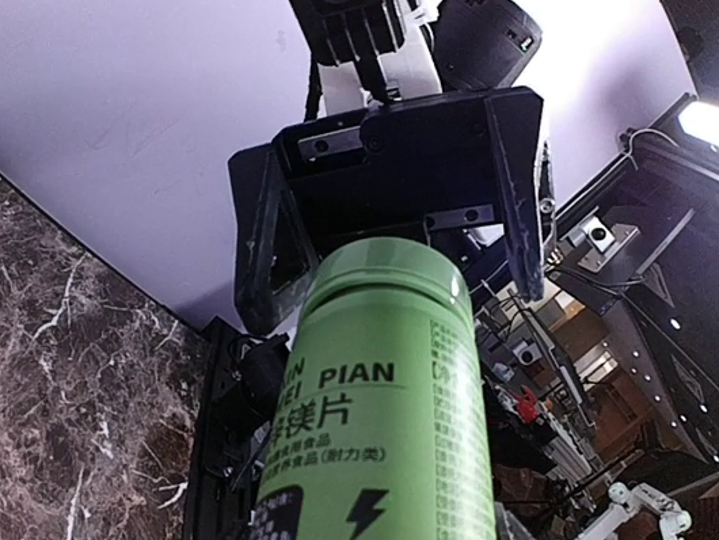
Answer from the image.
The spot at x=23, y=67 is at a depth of 20.5 inches.
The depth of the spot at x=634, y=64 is 25.2 inches.
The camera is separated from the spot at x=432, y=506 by 2.6 inches.
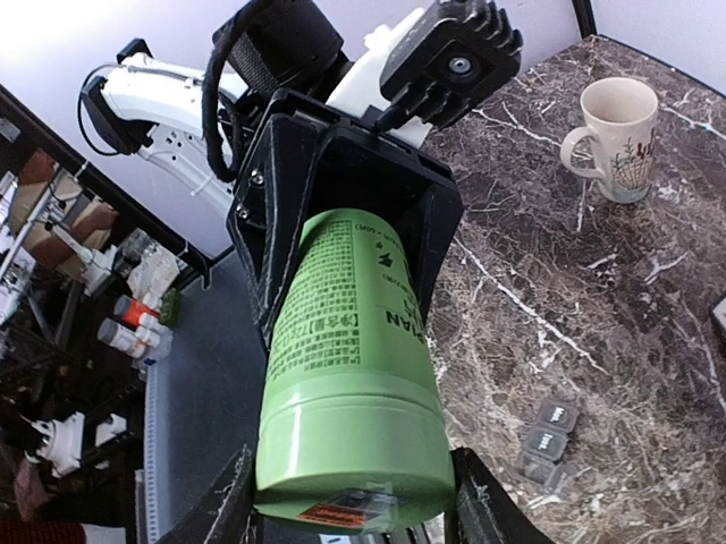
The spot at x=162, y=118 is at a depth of 13.3 inches.
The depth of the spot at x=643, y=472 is 10.3 inches.
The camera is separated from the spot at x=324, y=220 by 5.8 inches.
